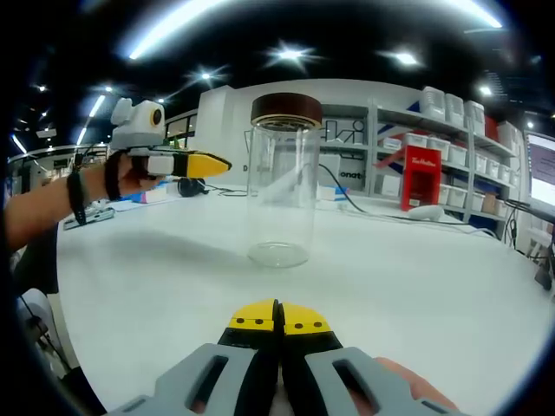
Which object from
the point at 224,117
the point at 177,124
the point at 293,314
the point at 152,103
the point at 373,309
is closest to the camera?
the point at 293,314

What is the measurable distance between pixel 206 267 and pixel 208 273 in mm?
13

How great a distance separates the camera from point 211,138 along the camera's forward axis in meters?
2.89

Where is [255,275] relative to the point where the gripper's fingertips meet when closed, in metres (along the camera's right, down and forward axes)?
(-0.041, 0.005, 0.043)

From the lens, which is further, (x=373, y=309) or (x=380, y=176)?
(x=380, y=176)

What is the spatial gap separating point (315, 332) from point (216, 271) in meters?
0.13

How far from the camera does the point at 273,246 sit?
18.0cm

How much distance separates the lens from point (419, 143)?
1.64 m

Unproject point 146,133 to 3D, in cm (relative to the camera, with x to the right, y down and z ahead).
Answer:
(-18.2, -10.5, 17.1)

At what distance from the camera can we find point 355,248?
0.25 meters

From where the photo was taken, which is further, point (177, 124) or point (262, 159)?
point (177, 124)

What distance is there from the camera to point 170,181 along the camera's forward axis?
0.72 m

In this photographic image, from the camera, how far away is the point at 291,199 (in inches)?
6.89

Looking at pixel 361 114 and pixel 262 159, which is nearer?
pixel 262 159

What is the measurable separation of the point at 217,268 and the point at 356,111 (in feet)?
8.21

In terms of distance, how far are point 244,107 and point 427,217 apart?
3.30 metres

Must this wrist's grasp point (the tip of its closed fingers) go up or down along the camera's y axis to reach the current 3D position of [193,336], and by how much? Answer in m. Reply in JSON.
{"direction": "down", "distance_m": 0.022}

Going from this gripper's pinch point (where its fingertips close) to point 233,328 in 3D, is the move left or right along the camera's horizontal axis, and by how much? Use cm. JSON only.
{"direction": "left", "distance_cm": 3.7}

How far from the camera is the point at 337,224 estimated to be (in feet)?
1.22

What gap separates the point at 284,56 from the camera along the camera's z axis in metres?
1.97

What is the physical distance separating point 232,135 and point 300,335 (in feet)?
11.18

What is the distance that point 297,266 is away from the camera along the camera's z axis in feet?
0.63

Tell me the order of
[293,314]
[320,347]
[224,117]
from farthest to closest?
[224,117] → [293,314] → [320,347]

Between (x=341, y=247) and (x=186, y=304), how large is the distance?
0.21 m

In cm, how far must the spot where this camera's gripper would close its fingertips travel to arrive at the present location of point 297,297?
1.8

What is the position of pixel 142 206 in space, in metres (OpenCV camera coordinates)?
(-0.435, -0.022, 0.432)

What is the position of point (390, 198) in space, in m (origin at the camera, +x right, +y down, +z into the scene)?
(1.134, -0.162, 1.758)
